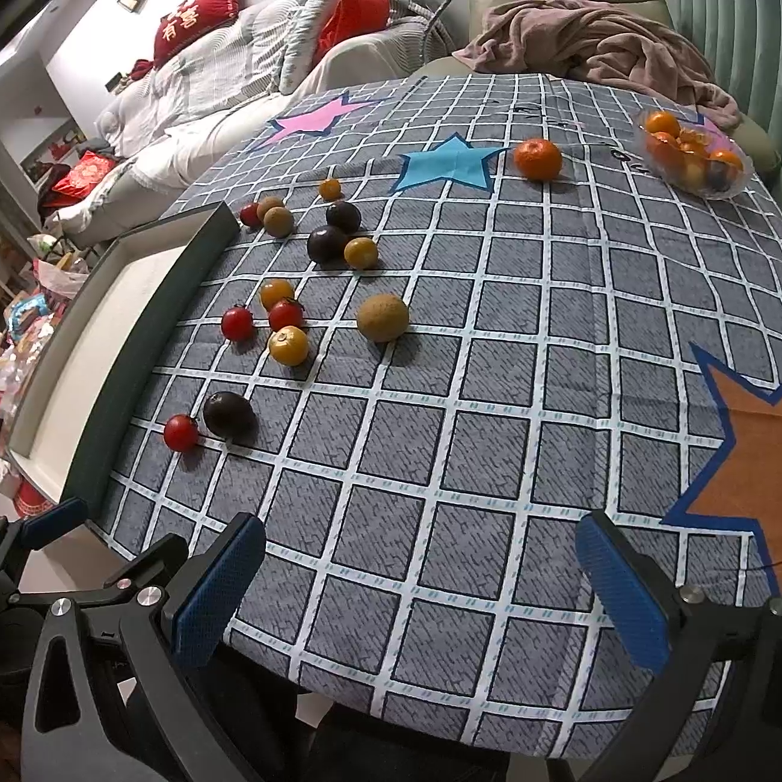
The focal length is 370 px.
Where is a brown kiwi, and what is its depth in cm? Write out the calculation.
Location: (382, 316)
Edge pixels: (356, 318), (409, 318)
Apparent size = 409 - 356 = 53 px
Physical size ≈ 2.7 cm
Distance = focal length × physical size / apparent size = 370 × 2.7 / 53 = 18.8 cm
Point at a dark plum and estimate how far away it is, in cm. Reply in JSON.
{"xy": [228, 412], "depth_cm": 17.7}
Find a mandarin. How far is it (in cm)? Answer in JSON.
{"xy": [537, 159], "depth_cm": 22.7}
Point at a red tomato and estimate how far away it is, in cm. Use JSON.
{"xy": [180, 432], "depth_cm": 18.1}
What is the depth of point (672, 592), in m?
0.063
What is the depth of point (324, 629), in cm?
13.7
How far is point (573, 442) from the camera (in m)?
0.156
